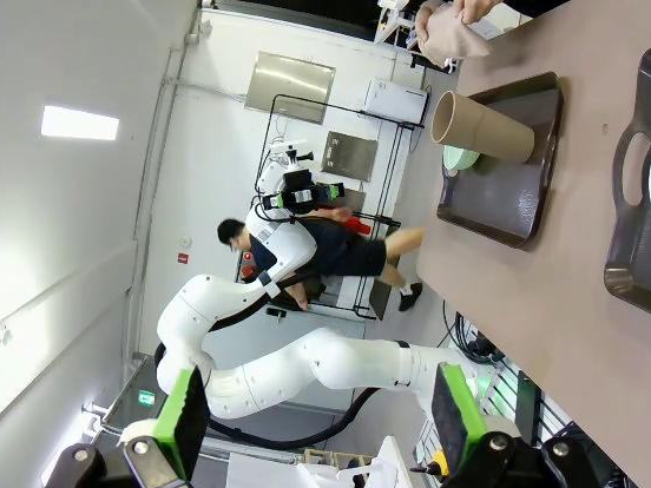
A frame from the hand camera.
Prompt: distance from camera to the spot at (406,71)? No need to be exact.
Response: 4.1 metres

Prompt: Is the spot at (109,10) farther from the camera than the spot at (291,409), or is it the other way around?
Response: the spot at (291,409)

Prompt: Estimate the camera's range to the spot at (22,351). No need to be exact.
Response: 2.1 metres

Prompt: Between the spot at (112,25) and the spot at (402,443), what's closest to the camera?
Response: the spot at (112,25)

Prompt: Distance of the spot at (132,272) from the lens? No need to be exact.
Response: 3.9 metres

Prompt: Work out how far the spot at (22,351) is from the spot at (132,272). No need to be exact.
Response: 1.8 metres

